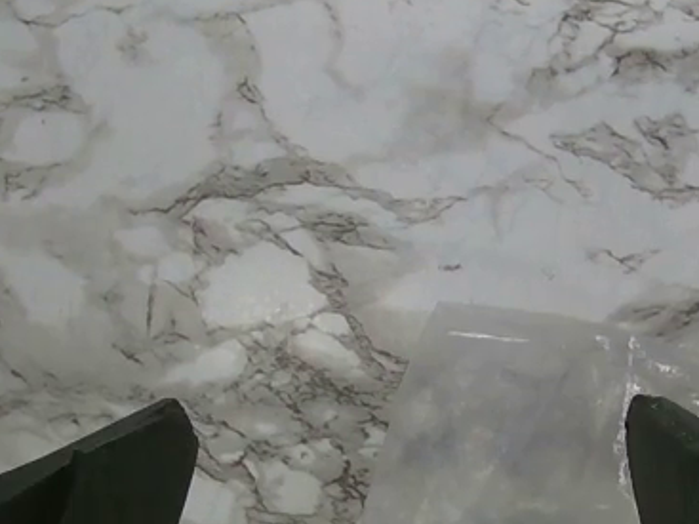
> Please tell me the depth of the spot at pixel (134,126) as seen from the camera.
37.9 cm
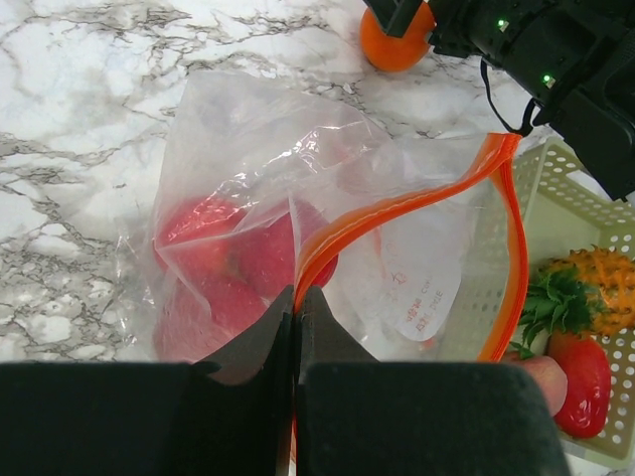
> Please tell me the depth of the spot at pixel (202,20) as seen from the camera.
38.3 cm
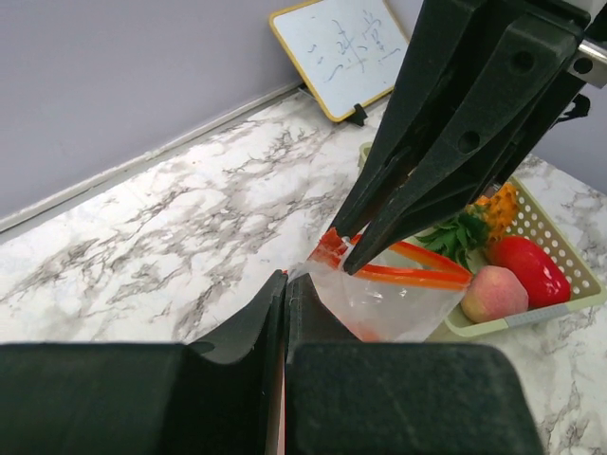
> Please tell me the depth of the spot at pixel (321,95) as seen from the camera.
64.4 cm
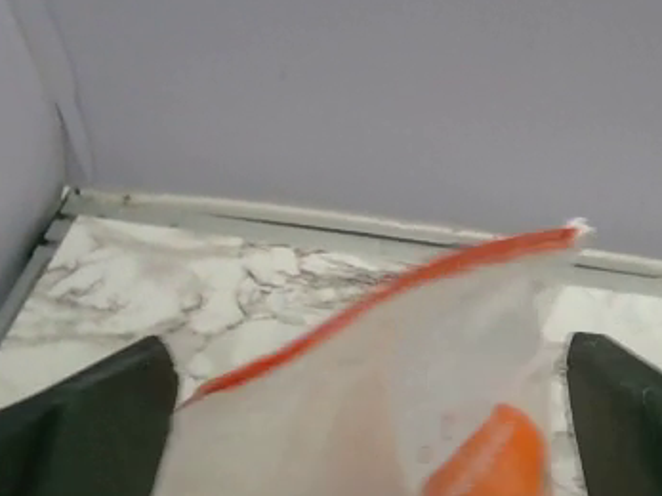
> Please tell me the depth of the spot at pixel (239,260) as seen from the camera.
59.0 cm
